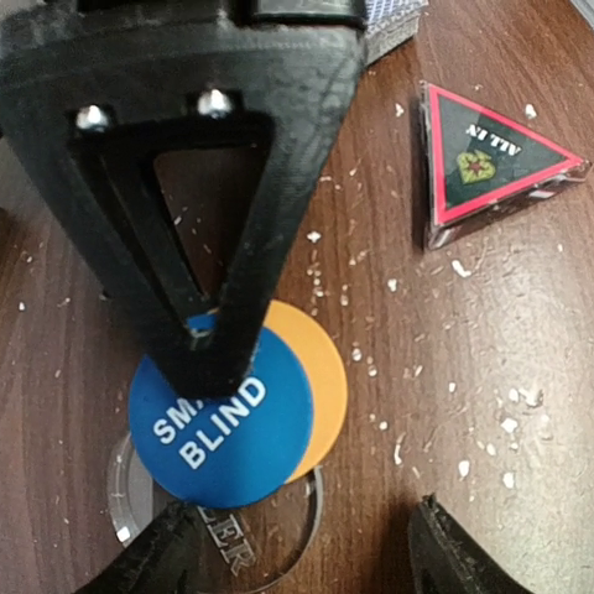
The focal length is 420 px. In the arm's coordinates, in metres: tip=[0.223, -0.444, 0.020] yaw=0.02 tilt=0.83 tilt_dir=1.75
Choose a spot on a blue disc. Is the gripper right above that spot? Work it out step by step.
Blue disc: pixel (220, 454)
Spot straight below the gripper: (309, 518)
Error right in the image ≈ -0.018 m
Error up in the image ≈ 0.016 m
Image right, in the arm's axes = (cos(yaw), sin(yaw)) = (cos(0.02), sin(0.02)) = (1.000, 0.020)
Image up, in the arm's axes = (-sin(yaw), cos(yaw)) = (-0.020, 1.000)
Move = error right × image right + error up × image up = -0.018 × (1.000, 0.020) + 0.016 × (-0.020, 1.000) = (-0.018, 0.016) m
Target = tip + move = (0.223, -0.444) + (-0.018, 0.016) = (0.205, -0.428) m
Distance to move = √((-0.018)² + 0.016²) = 0.024 m
Lined up (within 0.02 m)? 0.024 ≥ 0.02, so no
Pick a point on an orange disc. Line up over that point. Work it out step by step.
Orange disc: pixel (311, 345)
Spot straight below the gripper: (309, 518)
Error right in the image ≈ 0.003 m
Error up in the image ≈ 0.043 m
Image right, in the arm's axes = (cos(yaw), sin(yaw)) = (cos(0.02), sin(0.02)) = (1.000, 0.020)
Image up, in the arm's axes = (-sin(yaw), cos(yaw)) = (-0.020, 1.000)
Move = error right × image right + error up × image up = 0.003 × (1.000, 0.020) + 0.043 × (-0.020, 1.000) = (0.002, 0.043) m
Target = tip + move = (0.223, -0.444) + (0.002, 0.043) = (0.225, -0.401) m
Distance to move = √(0.002² + 0.043²) = 0.043 m
Already lined up (within 0.02 m)? 0.043 ≥ 0.02, so no
